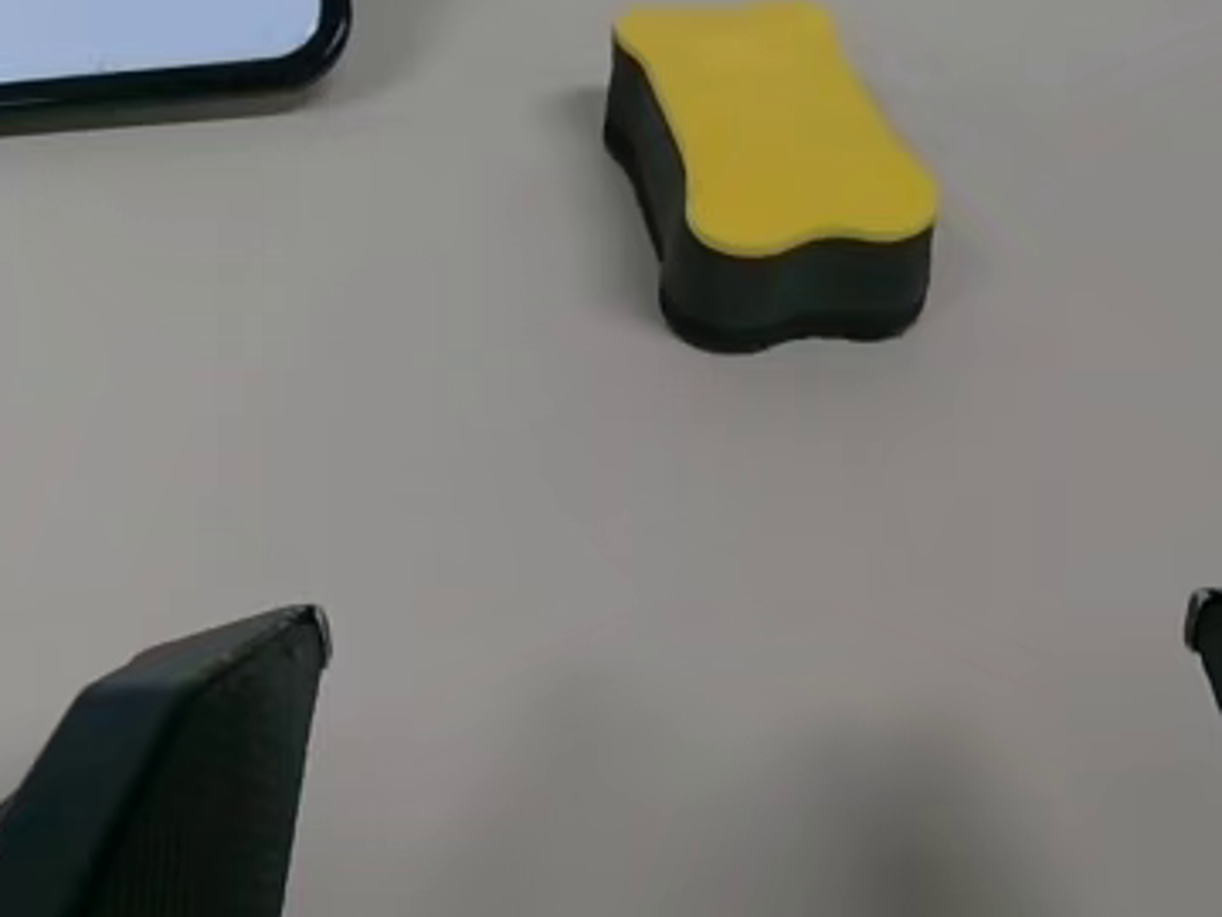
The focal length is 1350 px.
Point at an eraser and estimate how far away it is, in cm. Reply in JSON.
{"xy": [785, 202], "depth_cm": 17.9}
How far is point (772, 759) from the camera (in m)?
0.140
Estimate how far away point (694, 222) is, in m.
0.176
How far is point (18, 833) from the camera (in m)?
0.065
